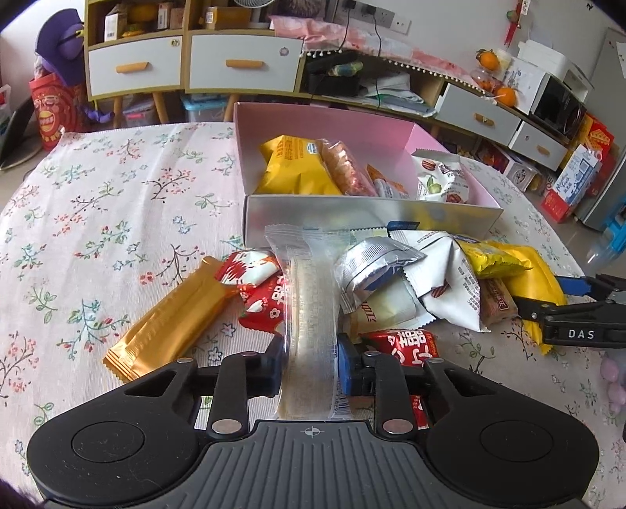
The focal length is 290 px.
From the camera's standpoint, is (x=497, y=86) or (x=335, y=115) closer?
(x=335, y=115)

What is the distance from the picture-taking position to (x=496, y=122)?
99.8 cm

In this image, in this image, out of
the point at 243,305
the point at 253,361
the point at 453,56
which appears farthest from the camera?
the point at 453,56

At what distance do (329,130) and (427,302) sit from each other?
266 millimetres

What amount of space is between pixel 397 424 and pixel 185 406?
0.189 ft

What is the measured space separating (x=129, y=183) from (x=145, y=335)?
0.183 meters

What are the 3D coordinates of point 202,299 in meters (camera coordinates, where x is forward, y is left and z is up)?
(0.170, 0.068, -0.017)

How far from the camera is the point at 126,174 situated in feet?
0.833

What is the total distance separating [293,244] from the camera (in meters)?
0.176

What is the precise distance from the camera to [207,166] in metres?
0.281

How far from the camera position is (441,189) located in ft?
0.860

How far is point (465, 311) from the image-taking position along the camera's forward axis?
0.173m

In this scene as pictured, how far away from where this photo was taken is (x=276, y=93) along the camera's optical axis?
2.893 feet

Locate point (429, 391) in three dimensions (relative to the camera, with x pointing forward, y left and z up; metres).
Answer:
(0.083, -0.037, -0.038)

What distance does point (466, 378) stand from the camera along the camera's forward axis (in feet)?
0.262

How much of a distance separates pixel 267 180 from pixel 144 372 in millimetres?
153

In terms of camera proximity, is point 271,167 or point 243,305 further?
point 271,167
